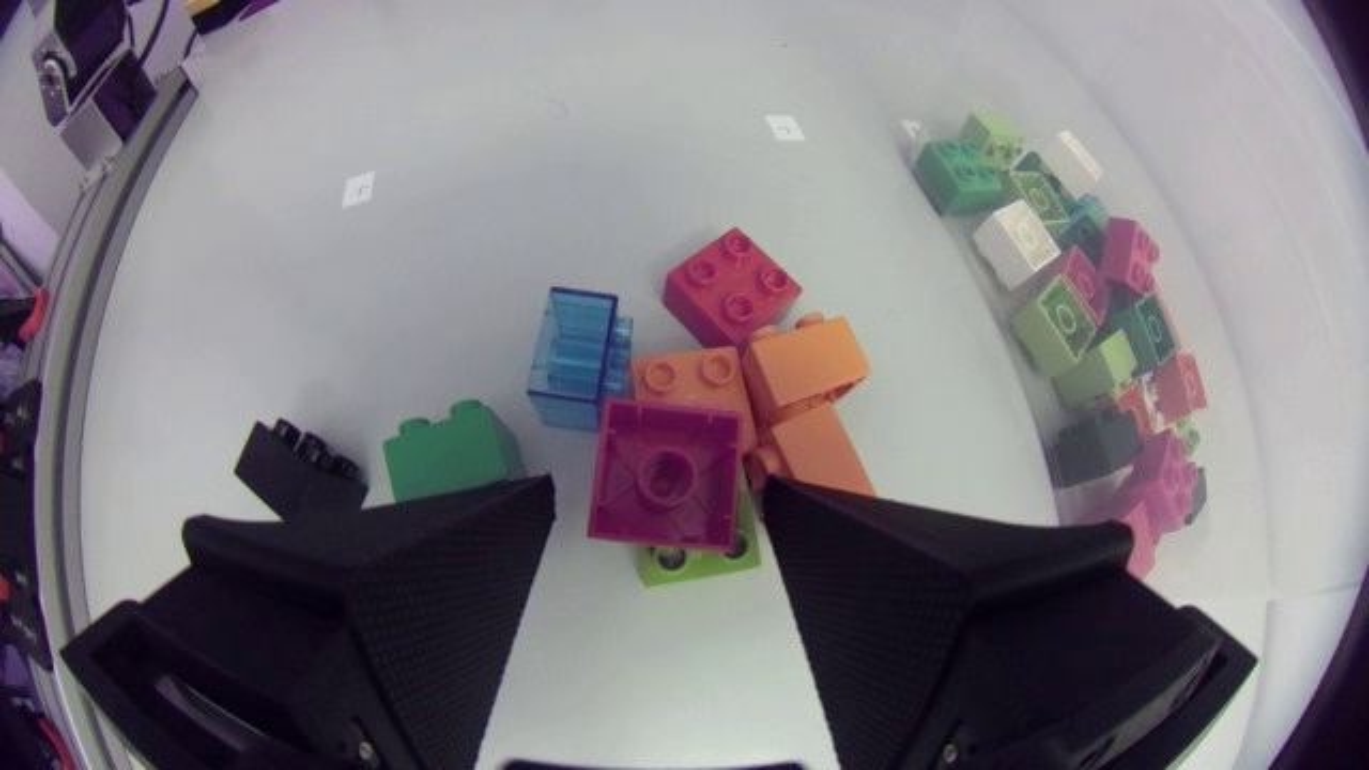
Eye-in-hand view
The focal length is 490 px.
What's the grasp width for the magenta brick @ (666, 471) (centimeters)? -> 3.1 cm
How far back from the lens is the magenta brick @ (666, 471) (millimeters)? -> 109 mm
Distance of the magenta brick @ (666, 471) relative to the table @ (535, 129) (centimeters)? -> 16.5 cm
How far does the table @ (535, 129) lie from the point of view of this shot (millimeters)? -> 195 mm
